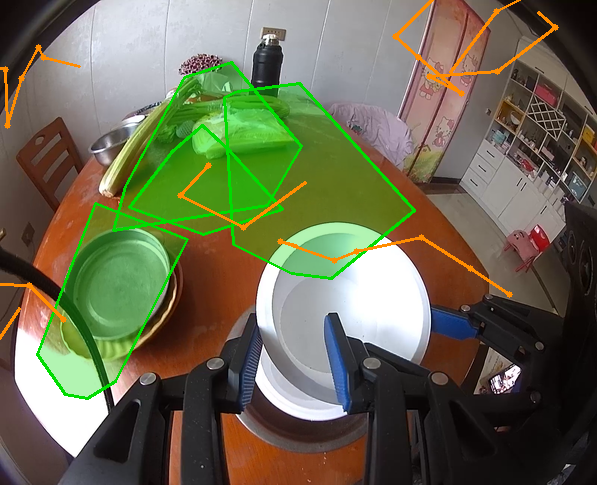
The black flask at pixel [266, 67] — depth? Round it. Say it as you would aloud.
Fifty-five centimetres
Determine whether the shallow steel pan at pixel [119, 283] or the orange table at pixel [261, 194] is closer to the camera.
The shallow steel pan
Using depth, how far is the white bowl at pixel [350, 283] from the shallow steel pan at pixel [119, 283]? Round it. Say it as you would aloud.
Twenty-four centimetres
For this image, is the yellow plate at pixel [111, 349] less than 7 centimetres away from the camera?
No
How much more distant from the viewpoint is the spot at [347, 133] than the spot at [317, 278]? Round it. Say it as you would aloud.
Forty-six centimetres
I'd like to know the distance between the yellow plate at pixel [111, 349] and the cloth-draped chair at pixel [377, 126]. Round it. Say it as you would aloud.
One hundred fifty-three centimetres
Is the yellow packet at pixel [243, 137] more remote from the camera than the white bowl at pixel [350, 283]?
Yes
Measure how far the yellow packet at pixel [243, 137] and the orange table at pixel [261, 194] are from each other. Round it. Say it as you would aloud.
Sixteen centimetres
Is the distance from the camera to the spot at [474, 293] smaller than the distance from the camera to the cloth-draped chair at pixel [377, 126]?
Yes
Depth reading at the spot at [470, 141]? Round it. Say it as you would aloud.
One hundred eighty centimetres
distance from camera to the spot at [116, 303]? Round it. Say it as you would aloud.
Nineteen centimetres
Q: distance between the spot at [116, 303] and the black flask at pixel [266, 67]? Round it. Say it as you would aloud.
Seventy-seven centimetres
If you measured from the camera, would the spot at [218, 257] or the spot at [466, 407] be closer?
The spot at [466, 407]
